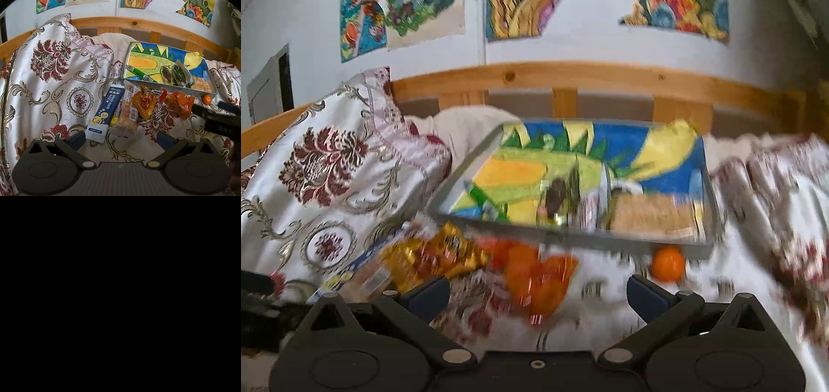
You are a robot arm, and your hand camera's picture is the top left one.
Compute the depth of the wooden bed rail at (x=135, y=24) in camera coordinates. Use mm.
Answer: It's roughly 415 millimeters from the lens.
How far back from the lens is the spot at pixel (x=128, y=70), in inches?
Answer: That's 15.5 inches.
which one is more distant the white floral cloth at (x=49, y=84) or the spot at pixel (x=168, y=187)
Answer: The white floral cloth at (x=49, y=84).
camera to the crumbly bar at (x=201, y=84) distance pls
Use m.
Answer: 0.329 meters, roughly.
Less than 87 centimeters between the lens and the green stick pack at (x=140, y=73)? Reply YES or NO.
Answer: YES
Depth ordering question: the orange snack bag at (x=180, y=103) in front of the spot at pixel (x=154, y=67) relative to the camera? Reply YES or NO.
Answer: YES
